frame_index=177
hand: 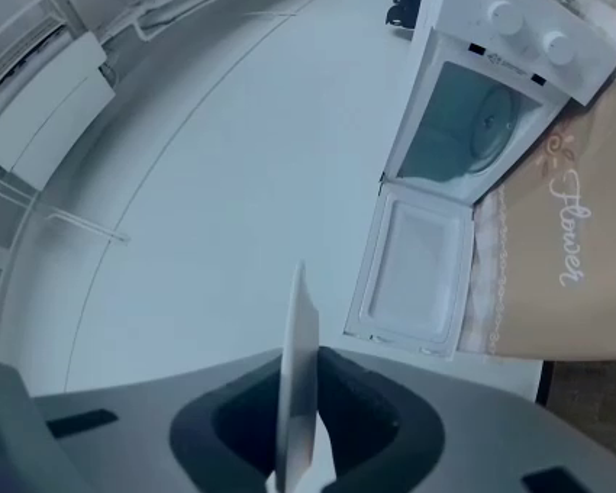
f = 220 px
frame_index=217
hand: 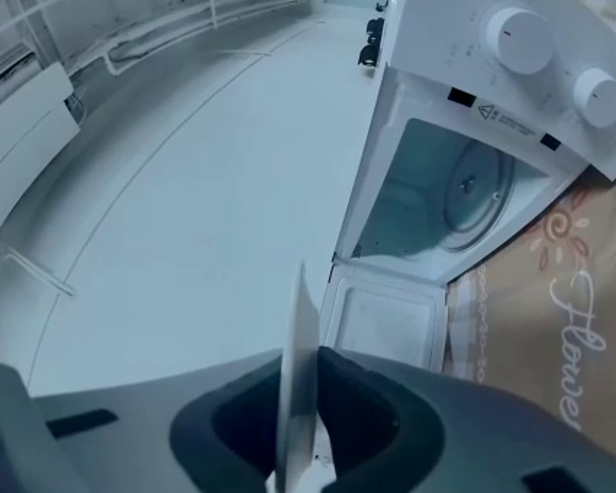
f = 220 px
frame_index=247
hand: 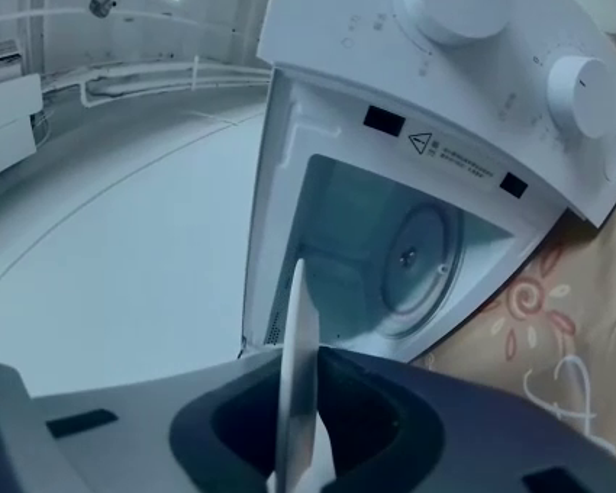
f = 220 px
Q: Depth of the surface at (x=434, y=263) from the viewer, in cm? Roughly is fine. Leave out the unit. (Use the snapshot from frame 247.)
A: 25
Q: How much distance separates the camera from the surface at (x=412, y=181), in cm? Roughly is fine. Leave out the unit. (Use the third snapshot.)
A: 13
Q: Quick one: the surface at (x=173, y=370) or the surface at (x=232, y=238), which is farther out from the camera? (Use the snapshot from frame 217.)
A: surface at (x=232, y=238)
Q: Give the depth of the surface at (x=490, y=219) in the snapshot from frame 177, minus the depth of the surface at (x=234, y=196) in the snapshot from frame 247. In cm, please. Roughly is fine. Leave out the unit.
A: -83
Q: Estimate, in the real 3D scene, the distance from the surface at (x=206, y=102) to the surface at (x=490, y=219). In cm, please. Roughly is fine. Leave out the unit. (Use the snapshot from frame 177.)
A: 157
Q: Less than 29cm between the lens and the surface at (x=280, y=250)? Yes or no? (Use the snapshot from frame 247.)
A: yes
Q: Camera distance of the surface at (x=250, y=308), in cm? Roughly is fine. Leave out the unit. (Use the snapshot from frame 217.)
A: 71
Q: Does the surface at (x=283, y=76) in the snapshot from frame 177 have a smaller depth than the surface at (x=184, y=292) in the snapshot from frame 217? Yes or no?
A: no
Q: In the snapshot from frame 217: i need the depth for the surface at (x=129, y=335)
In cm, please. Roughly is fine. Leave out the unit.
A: 63
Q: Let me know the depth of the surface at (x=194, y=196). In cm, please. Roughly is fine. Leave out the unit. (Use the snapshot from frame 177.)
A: 93
